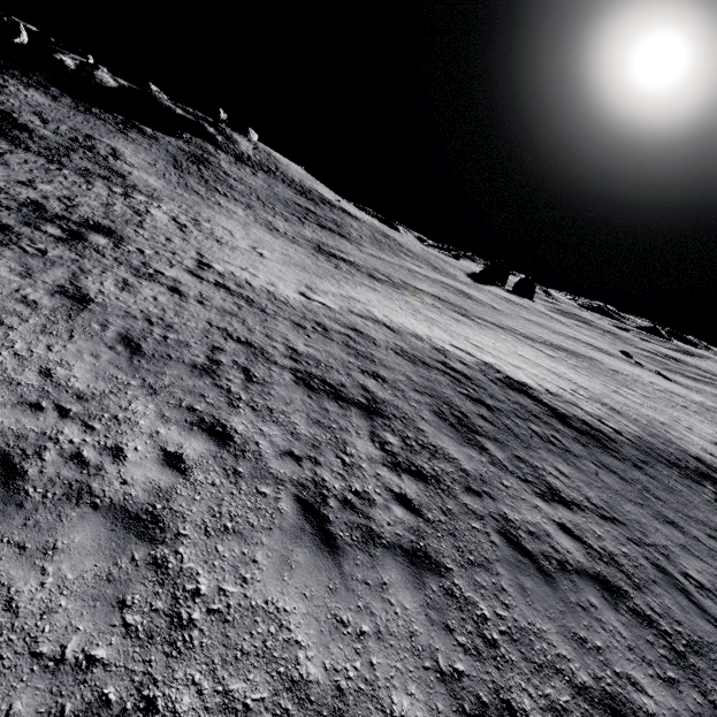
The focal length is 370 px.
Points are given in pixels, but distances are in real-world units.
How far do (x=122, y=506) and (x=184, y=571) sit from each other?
1.22 metres

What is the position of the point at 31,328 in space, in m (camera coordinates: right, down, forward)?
(-6.60, -0.61, 7.37)

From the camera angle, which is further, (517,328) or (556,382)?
(517,328)

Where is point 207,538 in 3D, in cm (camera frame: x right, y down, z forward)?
(-199, 237, 486)

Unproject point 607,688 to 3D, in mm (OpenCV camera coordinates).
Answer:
(3566, 4738, 5338)

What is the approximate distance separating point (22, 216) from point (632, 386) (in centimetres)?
3604

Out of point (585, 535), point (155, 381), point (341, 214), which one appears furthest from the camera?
point (341, 214)

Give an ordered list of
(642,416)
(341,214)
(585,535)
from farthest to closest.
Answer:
(341,214) → (642,416) → (585,535)

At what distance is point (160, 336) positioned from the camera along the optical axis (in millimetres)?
8959

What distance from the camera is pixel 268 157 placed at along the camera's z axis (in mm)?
72158

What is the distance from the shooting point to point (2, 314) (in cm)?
742

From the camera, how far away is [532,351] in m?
25.9

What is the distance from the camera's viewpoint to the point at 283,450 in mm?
6935

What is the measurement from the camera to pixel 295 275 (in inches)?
840

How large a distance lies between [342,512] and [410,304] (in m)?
21.6

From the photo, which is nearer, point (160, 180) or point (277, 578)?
point (277, 578)

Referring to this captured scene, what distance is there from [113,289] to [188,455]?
7.07 meters

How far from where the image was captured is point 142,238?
16551 mm

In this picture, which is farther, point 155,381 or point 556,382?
point 556,382

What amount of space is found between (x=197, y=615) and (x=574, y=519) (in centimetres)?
839

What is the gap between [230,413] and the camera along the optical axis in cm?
733

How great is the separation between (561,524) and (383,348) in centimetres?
817

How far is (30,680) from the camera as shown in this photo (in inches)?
125
